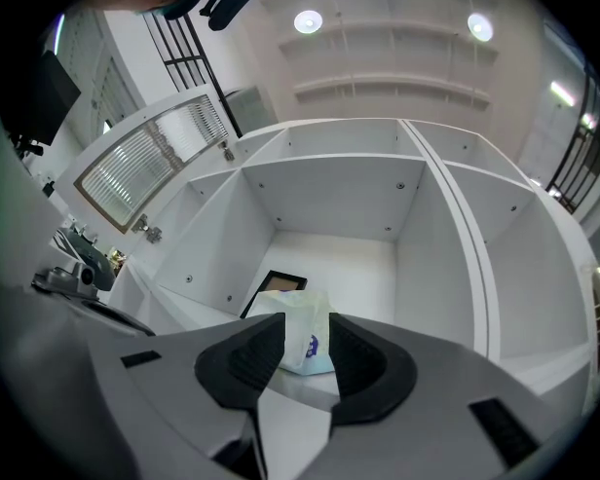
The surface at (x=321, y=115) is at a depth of 113 in.
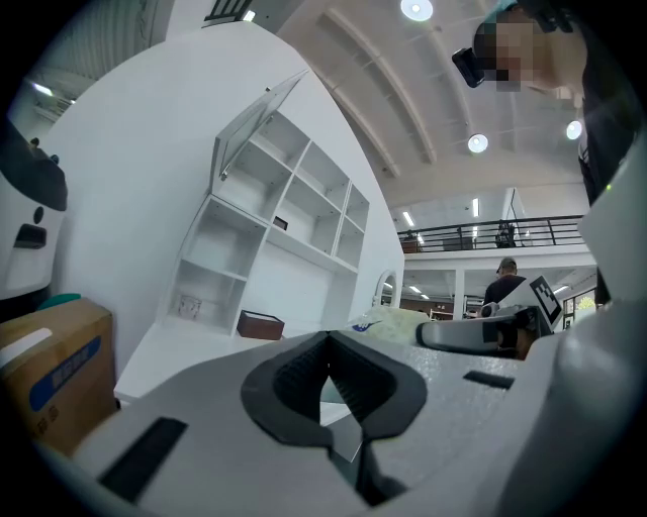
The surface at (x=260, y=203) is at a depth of 33 in.
